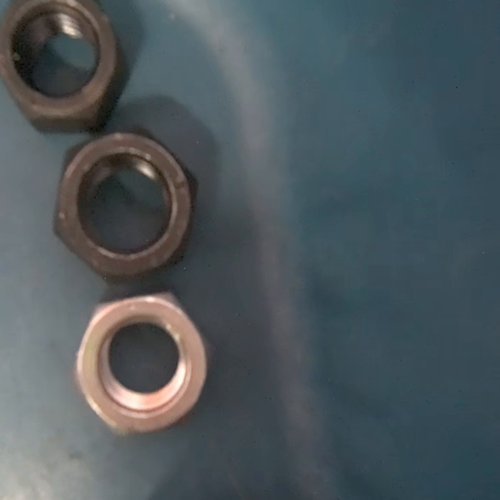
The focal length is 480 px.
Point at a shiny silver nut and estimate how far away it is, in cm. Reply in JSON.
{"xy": [134, 411], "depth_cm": 9.2}
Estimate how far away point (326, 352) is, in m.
0.095
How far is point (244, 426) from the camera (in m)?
0.105
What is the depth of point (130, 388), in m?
0.099
